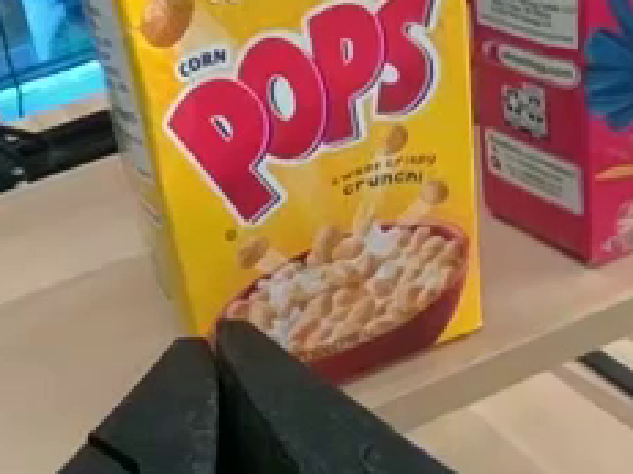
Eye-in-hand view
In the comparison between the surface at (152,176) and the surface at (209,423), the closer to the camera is the surface at (209,423).
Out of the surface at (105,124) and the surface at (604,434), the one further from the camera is the surface at (105,124).
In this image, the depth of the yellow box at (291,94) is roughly 19 centimetres.
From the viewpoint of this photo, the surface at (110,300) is 27 centimetres away.
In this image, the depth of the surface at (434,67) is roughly 20 centimetres.
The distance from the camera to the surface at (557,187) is 25 centimetres.
